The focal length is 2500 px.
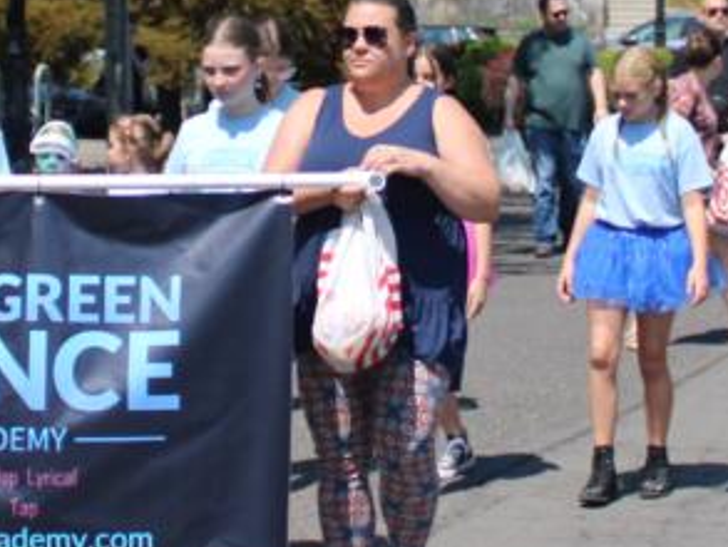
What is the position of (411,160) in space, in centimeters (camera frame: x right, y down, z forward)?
(12, -30, 657)

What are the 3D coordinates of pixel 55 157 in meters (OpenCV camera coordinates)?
(-1.07, -0.40, 8.62)

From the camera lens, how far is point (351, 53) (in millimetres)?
6747

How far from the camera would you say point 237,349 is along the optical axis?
6.74 m

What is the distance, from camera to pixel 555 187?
17818mm

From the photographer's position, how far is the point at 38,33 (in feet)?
106

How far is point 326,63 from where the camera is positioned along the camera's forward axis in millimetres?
31840

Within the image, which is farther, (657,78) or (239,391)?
(657,78)

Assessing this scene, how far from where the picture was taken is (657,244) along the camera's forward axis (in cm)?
912

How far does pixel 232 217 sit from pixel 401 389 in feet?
2.11

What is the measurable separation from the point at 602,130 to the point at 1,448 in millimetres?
3269

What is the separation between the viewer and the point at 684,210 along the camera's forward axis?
9.18 metres

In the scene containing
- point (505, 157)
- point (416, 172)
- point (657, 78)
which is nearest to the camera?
point (416, 172)

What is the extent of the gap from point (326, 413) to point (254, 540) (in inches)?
15.4

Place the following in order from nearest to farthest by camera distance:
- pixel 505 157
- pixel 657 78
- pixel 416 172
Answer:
pixel 416 172 < pixel 657 78 < pixel 505 157

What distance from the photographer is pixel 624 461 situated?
10054 millimetres

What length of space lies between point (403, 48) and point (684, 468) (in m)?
3.52

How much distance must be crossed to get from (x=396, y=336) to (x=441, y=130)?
58 centimetres

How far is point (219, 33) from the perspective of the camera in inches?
311

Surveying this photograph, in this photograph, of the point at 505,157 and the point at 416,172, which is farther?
the point at 505,157

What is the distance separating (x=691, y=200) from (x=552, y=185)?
8634 mm

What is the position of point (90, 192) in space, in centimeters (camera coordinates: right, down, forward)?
(-75, -22, 679)
